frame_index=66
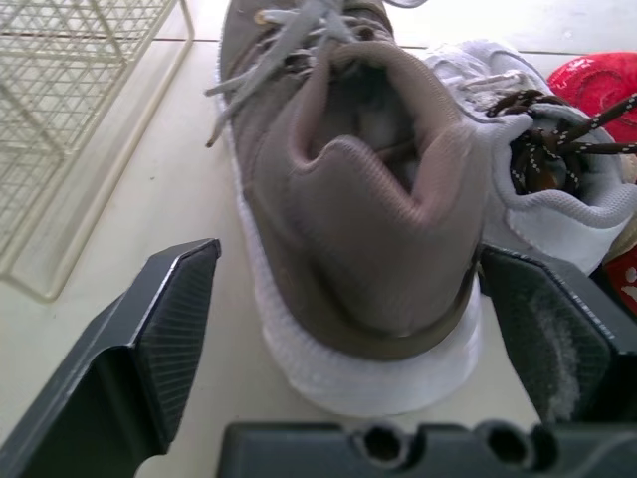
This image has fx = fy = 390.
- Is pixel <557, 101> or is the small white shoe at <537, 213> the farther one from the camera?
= pixel <557, 101>
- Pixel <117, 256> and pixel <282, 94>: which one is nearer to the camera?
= pixel <282, 94>
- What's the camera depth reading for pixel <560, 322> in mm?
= 69
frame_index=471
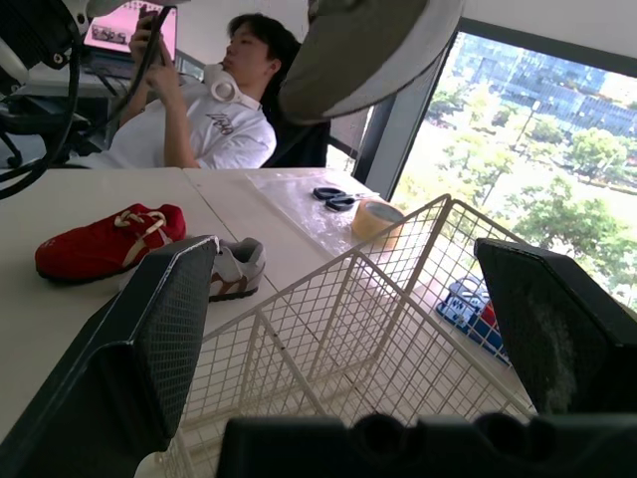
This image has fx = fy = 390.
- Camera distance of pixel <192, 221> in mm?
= 602
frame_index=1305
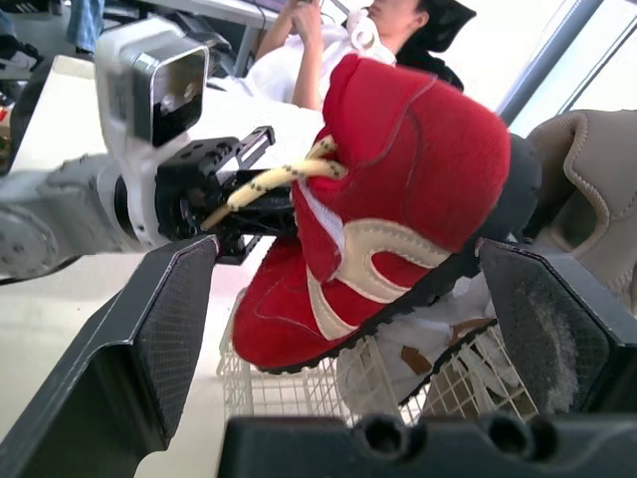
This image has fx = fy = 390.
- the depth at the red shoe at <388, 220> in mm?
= 113
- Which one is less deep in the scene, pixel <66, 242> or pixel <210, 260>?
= pixel <210, 260>
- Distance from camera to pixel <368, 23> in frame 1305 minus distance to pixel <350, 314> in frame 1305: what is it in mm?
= 852
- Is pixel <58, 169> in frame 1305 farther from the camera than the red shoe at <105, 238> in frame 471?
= no
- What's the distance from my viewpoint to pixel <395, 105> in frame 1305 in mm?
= 102
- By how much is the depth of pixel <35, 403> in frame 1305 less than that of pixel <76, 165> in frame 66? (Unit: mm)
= 176
